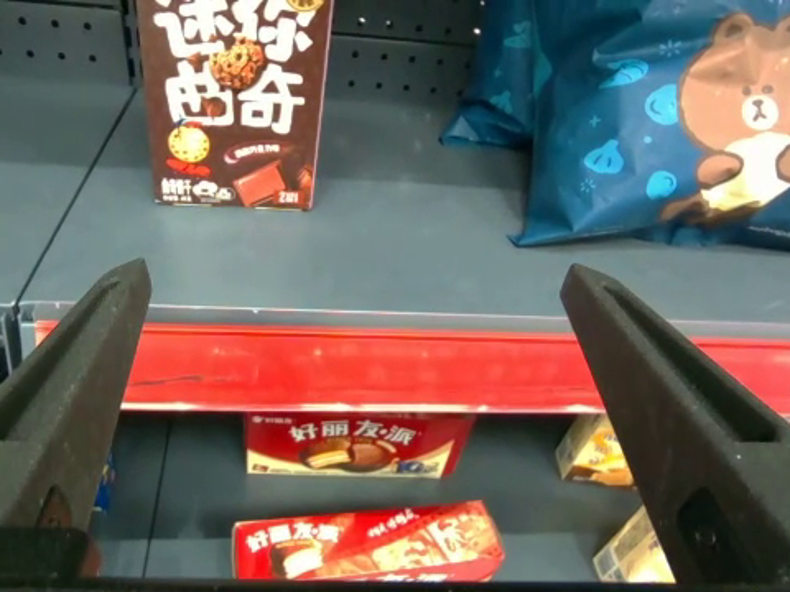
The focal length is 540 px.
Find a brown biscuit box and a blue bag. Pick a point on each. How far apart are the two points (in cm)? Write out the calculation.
Brown biscuit box: at (234, 51), depth ≈ 25.9 cm
Blue bag: at (688, 155), depth ≈ 28.1 cm
Offset in the image plane ≈ 24.2 cm
Depth offset = 28.1 − 25.9 = 2.2 cm
Distance = √(offset in the image plane² + depth offset²) = √(24.2² + 2.2²) = 24.3 cm
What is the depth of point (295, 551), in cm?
48.2
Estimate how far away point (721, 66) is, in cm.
27.8
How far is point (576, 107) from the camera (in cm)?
30.9
